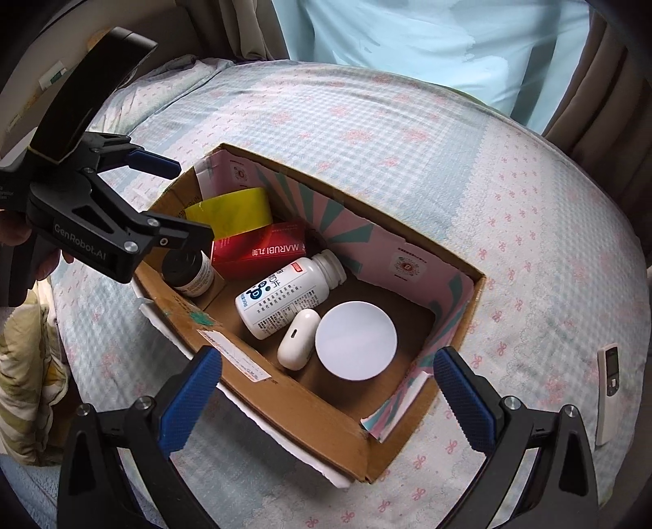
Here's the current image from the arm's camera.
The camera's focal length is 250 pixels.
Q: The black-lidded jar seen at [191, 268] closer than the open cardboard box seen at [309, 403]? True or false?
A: false
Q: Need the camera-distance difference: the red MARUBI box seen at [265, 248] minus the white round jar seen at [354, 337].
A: ~1.6 in
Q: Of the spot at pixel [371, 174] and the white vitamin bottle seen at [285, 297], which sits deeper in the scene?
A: the spot at pixel [371, 174]
